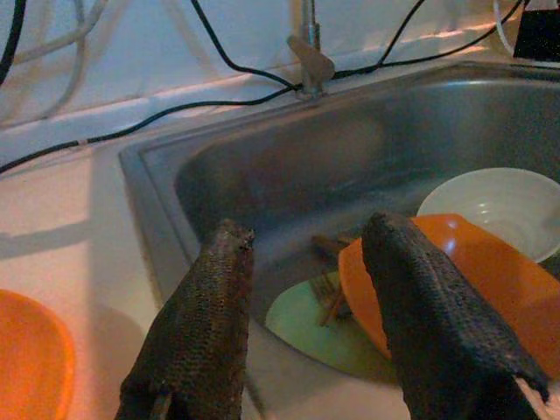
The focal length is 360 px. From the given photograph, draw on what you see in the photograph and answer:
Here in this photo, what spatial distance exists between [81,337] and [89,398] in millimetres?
38

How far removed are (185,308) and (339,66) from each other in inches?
21.57

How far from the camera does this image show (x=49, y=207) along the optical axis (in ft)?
0.998

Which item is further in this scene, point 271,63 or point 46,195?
point 271,63

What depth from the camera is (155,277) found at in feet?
0.686

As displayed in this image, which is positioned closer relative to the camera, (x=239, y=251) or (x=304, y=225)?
(x=239, y=251)

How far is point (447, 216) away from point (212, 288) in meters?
0.392

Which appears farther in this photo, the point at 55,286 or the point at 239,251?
the point at 55,286

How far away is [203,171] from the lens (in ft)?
1.242

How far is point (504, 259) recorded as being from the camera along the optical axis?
35.3cm

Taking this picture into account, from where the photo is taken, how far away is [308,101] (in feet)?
1.550

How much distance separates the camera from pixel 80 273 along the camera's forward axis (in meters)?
0.222

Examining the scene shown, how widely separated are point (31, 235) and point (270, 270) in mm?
265

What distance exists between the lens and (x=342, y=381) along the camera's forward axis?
141 mm

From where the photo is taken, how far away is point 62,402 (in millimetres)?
136

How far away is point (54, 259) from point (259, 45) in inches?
14.44

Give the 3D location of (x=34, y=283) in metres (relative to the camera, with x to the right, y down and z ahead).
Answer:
(-0.152, 0.042, 0.219)

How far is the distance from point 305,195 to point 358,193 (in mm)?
94

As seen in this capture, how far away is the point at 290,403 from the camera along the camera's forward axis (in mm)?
135

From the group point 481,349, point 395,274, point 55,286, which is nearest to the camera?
point 481,349

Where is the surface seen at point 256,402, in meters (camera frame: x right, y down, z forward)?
(-0.010, 0.072, 0.137)

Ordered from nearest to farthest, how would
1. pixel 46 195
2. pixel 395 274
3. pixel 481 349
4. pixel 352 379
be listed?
pixel 481 349 → pixel 395 274 → pixel 352 379 → pixel 46 195

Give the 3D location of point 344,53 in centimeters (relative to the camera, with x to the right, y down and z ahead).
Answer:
(9.6, -25.0, 54.7)
